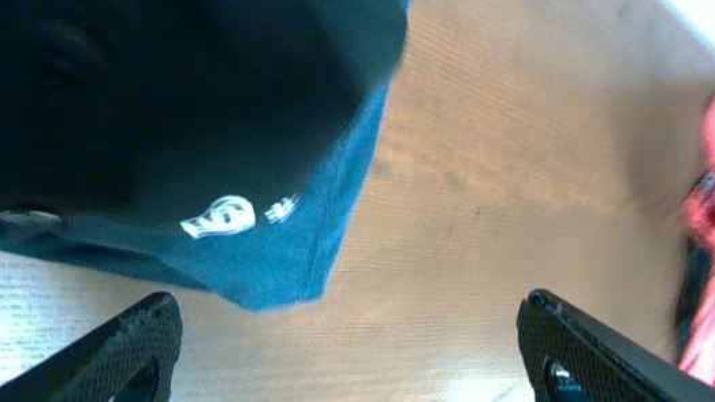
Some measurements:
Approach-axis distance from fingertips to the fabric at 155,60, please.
approx. 7.0 centimeters
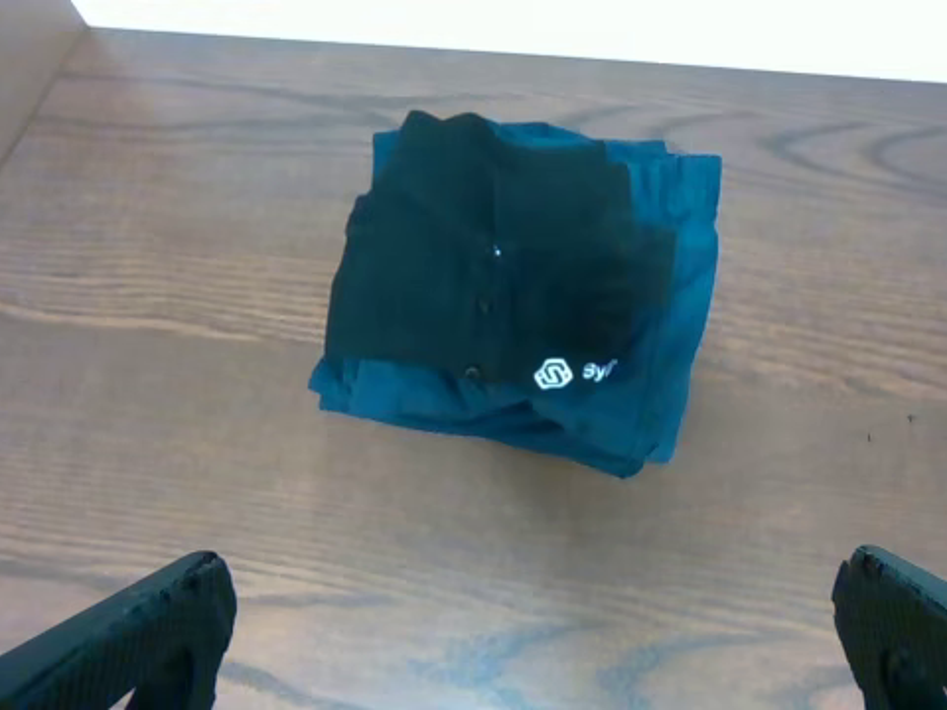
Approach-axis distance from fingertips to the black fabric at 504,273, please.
approx. 32.5 centimeters
